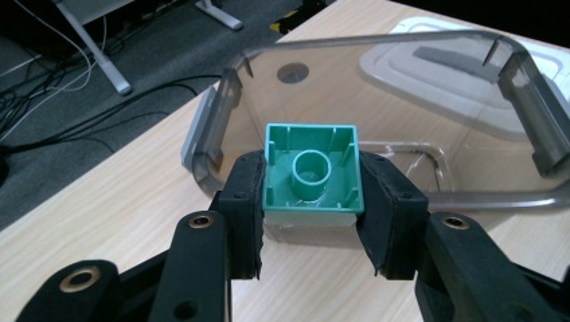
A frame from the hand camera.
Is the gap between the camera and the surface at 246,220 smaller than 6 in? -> yes
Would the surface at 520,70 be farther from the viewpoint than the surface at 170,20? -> no
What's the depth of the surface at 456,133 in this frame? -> 12.3 in
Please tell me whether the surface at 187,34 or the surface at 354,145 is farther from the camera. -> the surface at 187,34
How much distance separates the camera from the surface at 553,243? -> 10.0 in
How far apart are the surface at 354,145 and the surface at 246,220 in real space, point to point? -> 1.9 in
